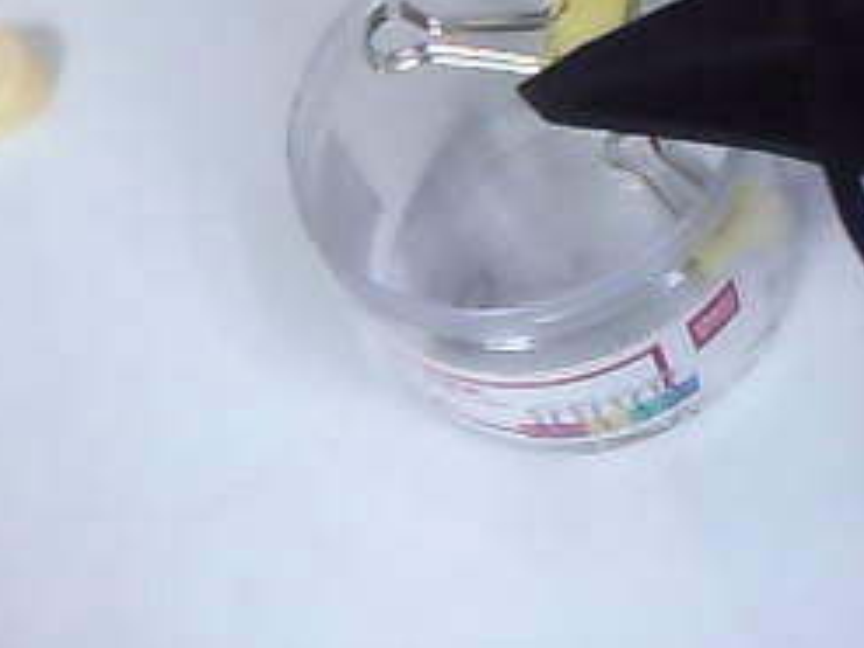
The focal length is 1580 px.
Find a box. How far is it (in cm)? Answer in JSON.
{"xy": [533, 183], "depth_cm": 39.1}
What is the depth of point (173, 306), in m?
0.407
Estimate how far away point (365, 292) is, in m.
0.320
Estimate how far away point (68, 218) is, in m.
0.431
